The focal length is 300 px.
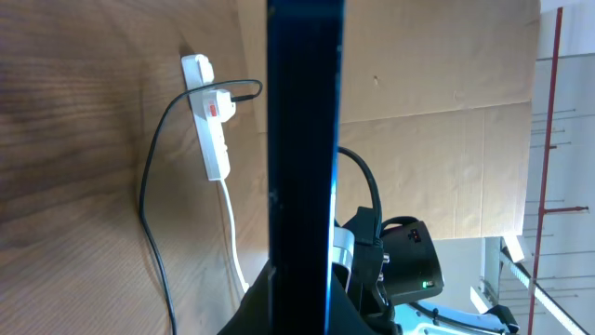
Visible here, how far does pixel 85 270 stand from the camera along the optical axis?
0.815 feet

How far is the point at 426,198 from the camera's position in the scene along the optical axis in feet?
3.008

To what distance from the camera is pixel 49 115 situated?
230mm

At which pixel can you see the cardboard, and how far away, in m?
[437,56], 0.790 m

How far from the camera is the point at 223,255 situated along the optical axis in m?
0.551

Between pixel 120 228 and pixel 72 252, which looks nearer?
pixel 72 252

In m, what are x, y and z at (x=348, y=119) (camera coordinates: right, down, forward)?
(0.139, -0.138, 0.868)

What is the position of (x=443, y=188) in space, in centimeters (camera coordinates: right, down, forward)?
(43.2, 6.2, 90.1)

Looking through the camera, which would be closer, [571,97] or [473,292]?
[571,97]

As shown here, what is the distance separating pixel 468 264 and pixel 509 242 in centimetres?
74.0

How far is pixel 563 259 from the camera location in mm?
2990

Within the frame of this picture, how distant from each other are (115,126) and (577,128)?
355.3 cm

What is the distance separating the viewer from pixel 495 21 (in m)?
0.749

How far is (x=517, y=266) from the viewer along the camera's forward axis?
317.8 centimetres

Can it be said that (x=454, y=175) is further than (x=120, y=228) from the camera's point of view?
Yes

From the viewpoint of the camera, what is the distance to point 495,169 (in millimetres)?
866

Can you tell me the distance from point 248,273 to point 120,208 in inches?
17.27

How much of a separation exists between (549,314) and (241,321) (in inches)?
174.00
